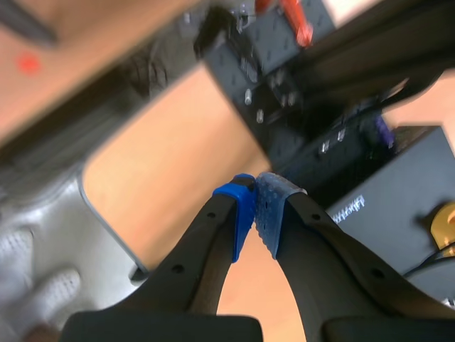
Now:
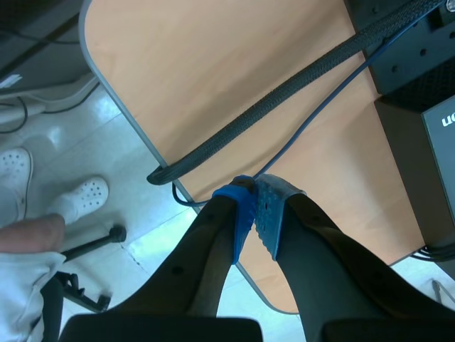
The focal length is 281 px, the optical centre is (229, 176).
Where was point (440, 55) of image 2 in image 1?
[326, 174]
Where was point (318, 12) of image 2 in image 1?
[243, 156]
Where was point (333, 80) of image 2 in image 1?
hidden
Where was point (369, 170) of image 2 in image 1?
hidden
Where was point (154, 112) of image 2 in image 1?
[135, 232]
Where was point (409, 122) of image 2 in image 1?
hidden
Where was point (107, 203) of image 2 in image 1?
[78, 293]
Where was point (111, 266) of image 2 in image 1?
out of view
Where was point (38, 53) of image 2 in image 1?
[27, 174]
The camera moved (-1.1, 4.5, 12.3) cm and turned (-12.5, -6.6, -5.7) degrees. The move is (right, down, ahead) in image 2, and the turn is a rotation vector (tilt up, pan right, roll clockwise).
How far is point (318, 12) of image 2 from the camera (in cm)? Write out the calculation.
In image 1: (243, 156)
Lens distortion: small
Corrected for the turn = (243, 156) rotated by (12.5, 6.6, 5.7) degrees = (282, 95)
Disparity in y = 95 − 12 = 83 px
Pixels from centre = 95 − 176 = -81 px
Depth = (focal length × move down − pixels from centre × move ahead) / disparity = (281 × 4.5 − (-81) × 12.3) / 83 = (1264.5 − (-996.3)) / 83 = 2260.8 / 83 = 27.2 cm
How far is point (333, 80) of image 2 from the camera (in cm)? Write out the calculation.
In image 1: hidden, so can't triangulate
Depth ≈ 29.1 cm
